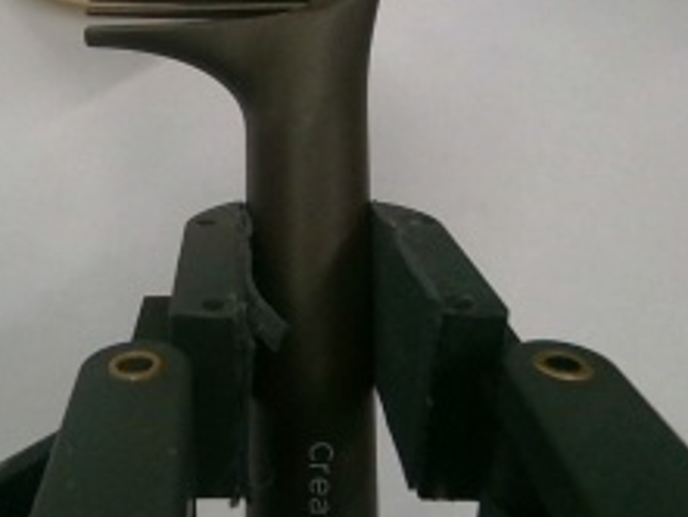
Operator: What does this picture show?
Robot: It shows a dark gripper holding a brownish-grey, tube-shaped object with a flared top against a pale background.
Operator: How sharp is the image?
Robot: Somewhat soft and grainy
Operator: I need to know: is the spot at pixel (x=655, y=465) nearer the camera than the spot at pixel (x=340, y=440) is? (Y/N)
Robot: Y
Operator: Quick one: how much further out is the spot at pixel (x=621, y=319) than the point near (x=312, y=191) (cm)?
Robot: 13.3 cm
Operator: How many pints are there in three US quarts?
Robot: There are six pints in three US quarts.
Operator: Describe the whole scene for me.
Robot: Two dark gripper jaws hold a dark brownish-grey, tube-like object upright in the frame. The object flares out at the top, with thin parts sticking out to the left, and has pale lettering near the bottom. The background is a plain, pale surface.
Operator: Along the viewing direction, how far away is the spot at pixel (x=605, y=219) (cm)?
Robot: 25.0 cm
